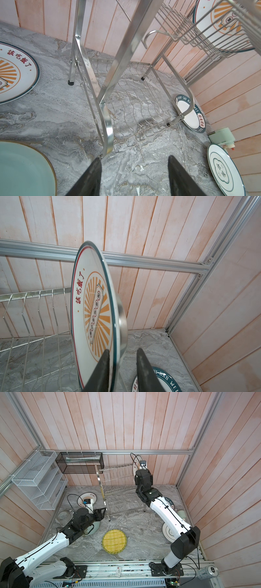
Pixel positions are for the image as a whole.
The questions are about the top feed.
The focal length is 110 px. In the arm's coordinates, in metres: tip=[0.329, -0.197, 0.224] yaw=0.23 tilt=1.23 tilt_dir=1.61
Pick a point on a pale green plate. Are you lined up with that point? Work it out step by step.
Pale green plate: at (11, 168)
Going straight down, the gripper lands at: (85, 188)
Offset right in the picture ≈ -0.133 m
Offset up in the picture ≈ 0.022 m
Picture right, in the arm's axes = (cos(yaw), sin(yaw)) = (cos(0.23), sin(0.23)) = (0.974, 0.228)
Picture up, in the arm's axes = (-sin(yaw), cos(yaw)) = (-0.228, 0.974)
Move = offset right × picture right + offset up × picture up = -0.133 × (0.974, 0.228) + 0.022 × (-0.228, 0.974) = (-0.135, -0.009) m
New position = tip + move = (0.329, -0.197) + (-0.135, -0.009) = (0.194, -0.206) m
Length of the move = √((-0.135)² + (-0.009)²) = 0.135 m
Lined up (within 0.02 m)? 0.135 ≥ 0.02, so no
